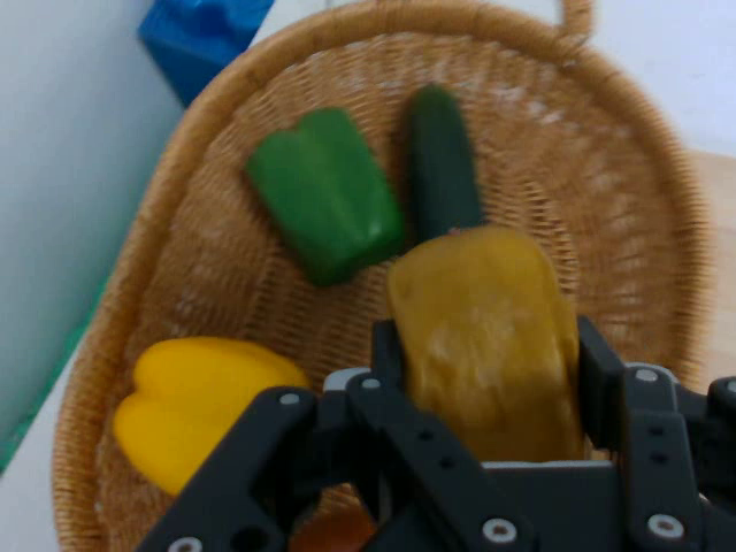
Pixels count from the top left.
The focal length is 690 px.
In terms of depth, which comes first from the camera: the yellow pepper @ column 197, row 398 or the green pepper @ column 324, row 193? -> The yellow pepper is nearer the lens.
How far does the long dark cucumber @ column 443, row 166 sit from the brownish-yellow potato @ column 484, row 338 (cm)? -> My estimate is 20.7 cm.
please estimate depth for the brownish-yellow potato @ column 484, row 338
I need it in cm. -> Roughly 16.7 cm.
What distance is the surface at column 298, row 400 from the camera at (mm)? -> I'd estimate 141 mm.
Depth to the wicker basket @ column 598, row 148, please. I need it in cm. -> The depth is 36.4 cm.
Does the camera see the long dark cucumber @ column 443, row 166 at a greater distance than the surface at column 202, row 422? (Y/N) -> Y.
